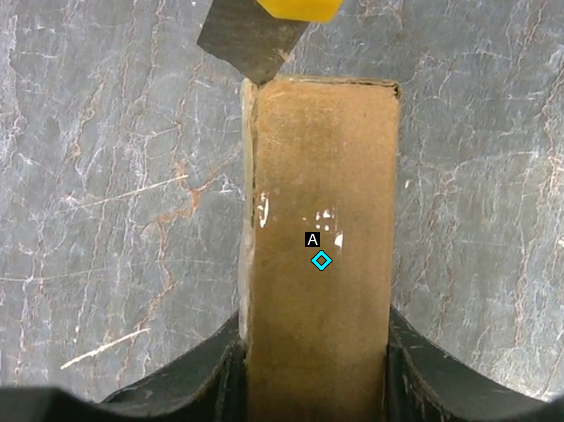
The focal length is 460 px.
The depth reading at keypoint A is 9.6 centimetres.
